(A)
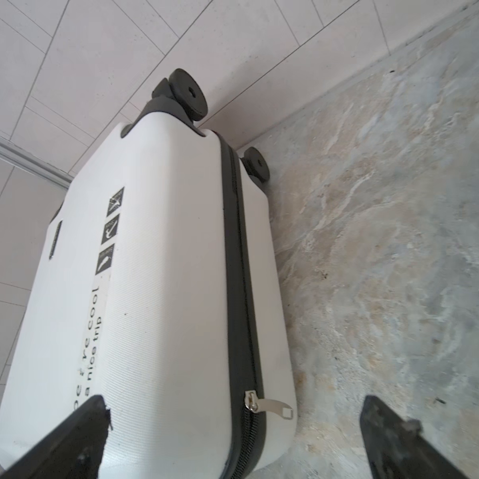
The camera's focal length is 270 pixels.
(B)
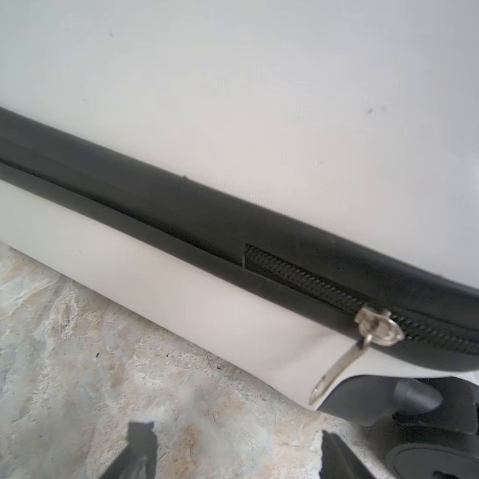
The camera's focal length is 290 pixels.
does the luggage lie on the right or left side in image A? Left
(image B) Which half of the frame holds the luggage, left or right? Right
